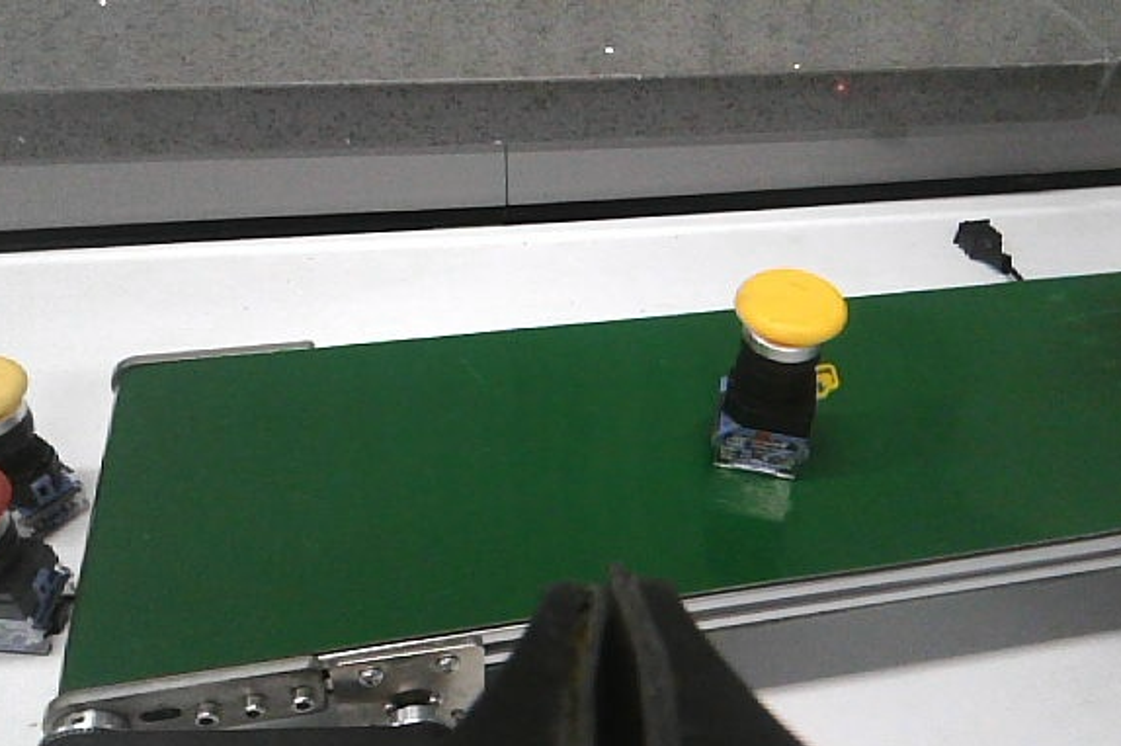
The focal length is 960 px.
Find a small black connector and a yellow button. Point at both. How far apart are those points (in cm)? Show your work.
Small black connector: at (979, 239), depth ≈ 60.9 cm
Yellow button: at (791, 307), depth ≈ 33.7 cm
Offset across the image ≈ 18.8 cm
Depth offset = 60.9 - 33.7 = 27.2 cm
Total distance = sqrt(offset across the image^2 + depth offset^2) = sqrt(18.8^2 + 27.2^2) = 33.1 cm
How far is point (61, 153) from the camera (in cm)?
52.0
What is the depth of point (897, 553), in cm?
35.4
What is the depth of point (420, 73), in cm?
53.4
